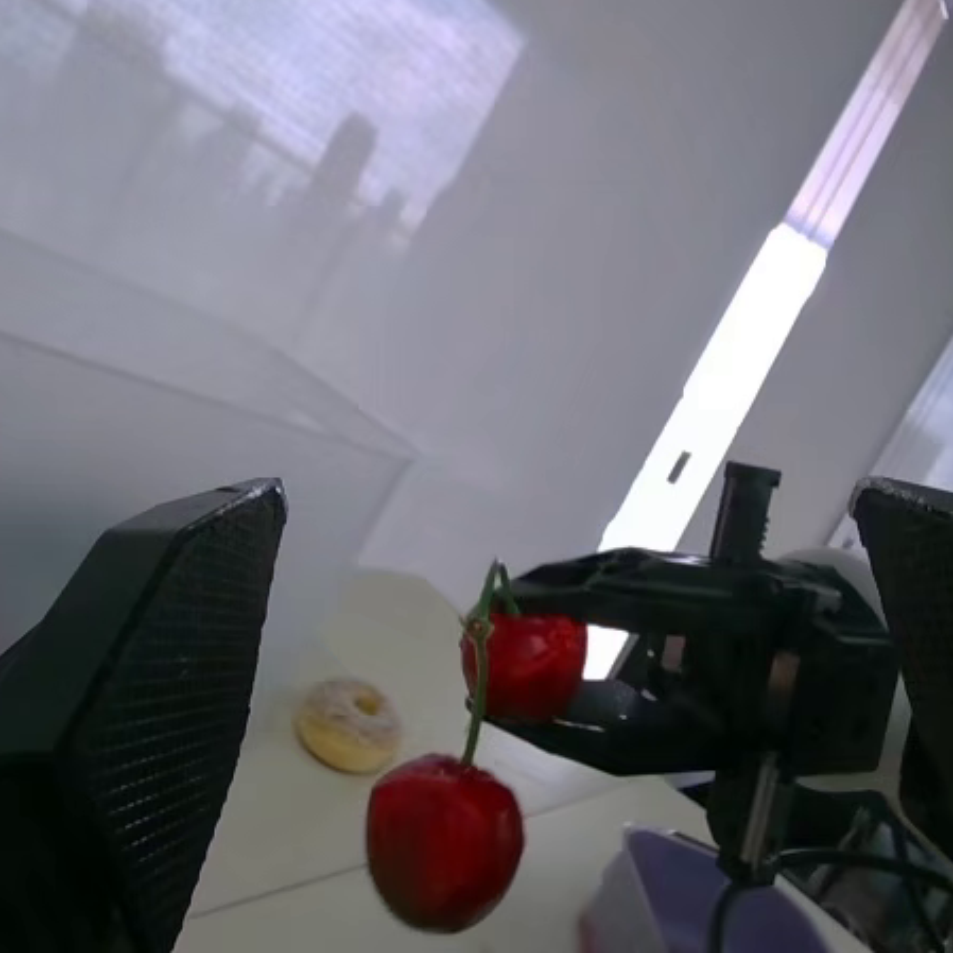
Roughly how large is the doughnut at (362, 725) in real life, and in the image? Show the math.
Physical span: about 7.4 cm
Edges: (296, 725), (400, 725)
Apparent span = 400 - 296 = 104 px
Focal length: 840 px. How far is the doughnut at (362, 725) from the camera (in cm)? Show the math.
Depth = focal length * physical span / apparent span = 840 * 7.4 / 104 = 59.8 cm
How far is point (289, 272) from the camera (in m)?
0.888
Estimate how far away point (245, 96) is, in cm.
78.9
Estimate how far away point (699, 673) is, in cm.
22.3
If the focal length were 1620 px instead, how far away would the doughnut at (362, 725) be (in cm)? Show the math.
Depth = focal length * physical span / apparent span = 1620 * 7.4 / 104 = 115.3 cm
